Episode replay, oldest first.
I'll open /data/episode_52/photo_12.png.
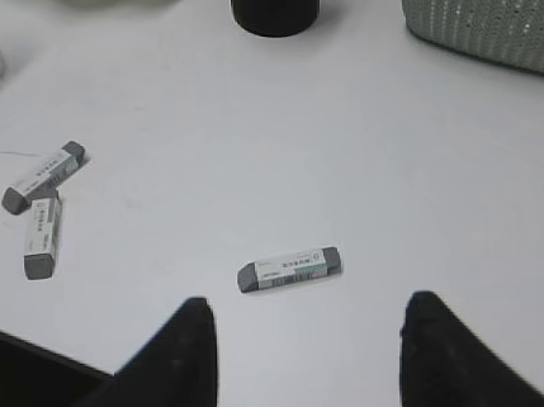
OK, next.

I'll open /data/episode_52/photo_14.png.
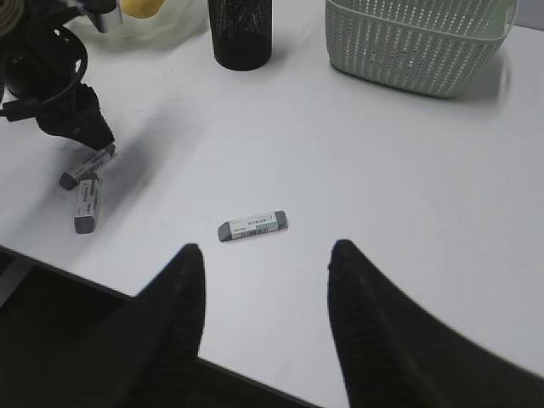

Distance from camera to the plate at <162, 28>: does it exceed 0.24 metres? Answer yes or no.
yes
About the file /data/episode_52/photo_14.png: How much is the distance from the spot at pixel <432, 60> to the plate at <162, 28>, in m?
about 0.335 metres
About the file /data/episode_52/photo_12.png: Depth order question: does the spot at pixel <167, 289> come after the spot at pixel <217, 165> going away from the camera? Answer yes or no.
no
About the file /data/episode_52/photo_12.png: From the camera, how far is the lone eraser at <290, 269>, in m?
about 0.378 metres
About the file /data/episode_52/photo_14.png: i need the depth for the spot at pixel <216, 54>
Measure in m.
about 0.526 metres
